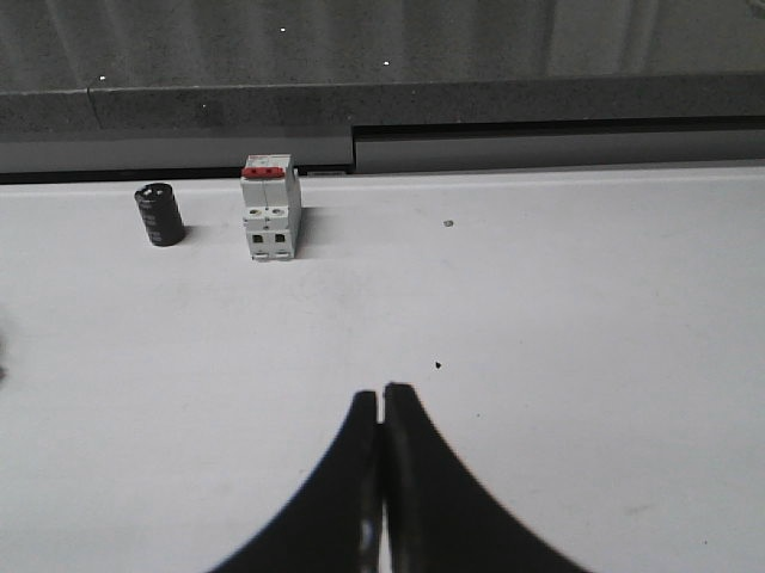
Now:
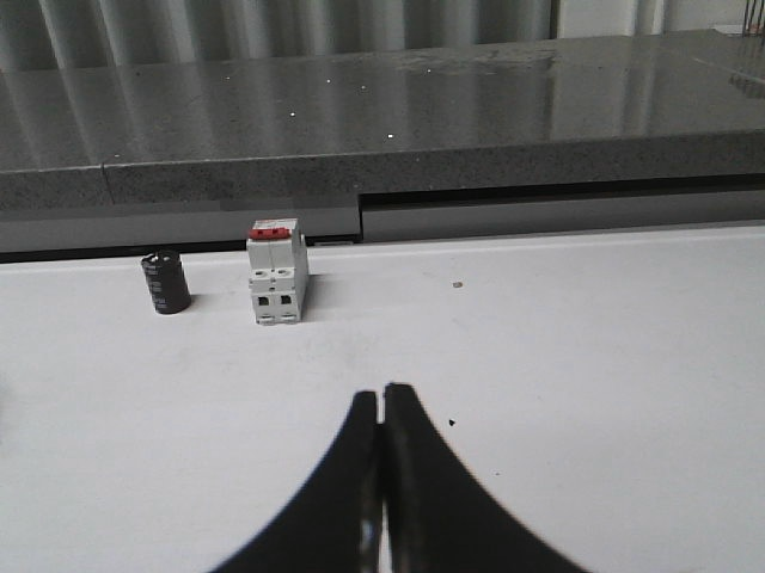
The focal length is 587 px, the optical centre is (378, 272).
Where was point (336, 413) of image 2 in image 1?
[330, 354]
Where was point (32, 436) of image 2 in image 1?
[41, 369]
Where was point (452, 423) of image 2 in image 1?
[438, 365]
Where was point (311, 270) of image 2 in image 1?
[304, 203]
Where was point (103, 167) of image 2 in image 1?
[89, 91]
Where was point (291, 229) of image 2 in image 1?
[284, 168]
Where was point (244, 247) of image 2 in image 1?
[236, 177]
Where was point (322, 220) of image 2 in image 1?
[314, 149]
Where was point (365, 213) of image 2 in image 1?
[358, 143]
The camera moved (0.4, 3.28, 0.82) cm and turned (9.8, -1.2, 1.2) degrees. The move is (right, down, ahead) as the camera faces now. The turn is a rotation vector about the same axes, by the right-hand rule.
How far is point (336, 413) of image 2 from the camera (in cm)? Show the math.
Same point in image 1: (330, 354)
Lens distortion: small
Without the rotation = (330, 354) rotated by (-9.8, 1.2, -1.2) degrees = (344, 461)
Disparity in y = 461 - 413 = 48 px
Pixels from centre = 461 - 272 = 189 px
Depth = (focal length * move down - pixels from centre * move ahead) / disparity = (587 * 3.28 - 189 * 0.82) / 48 = (1925.36 - 154.98) / 48 = 1770.38 / 48 = 36.9 cm
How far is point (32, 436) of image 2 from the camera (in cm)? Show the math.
Same point in image 1: (41, 369)
Lens distortion: small
Without the rotation = (41, 369) rotated by (-9.8, 1.2, -1.2) degrees = (46, 482)
Disparity in y = 482 - 436 = 46 px
Pixels from centre = 482 - 272 = 210 px
Depth = (focal length * move down - pixels from centre * move ahead) / disparity = (587 * 3.28 - 210 * 0.82) / 46 = (1925.36 - 172.2) / 46 = 1753.16 / 46 = 38.1 cm
